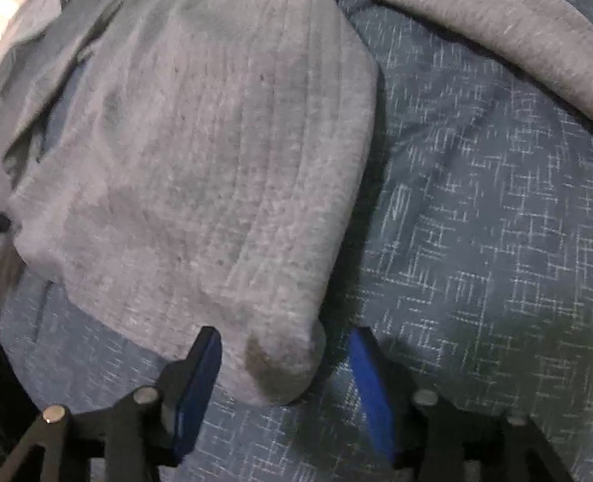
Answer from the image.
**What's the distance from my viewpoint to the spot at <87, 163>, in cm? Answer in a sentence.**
The spot at <87, 163> has a depth from the camera of 26.7 centimeters.

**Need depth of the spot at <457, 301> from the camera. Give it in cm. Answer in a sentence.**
The depth of the spot at <457, 301> is 13.6 centimeters.

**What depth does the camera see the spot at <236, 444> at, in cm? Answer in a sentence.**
From the viewpoint of this photo, the spot at <236, 444> is 15.2 centimeters away.

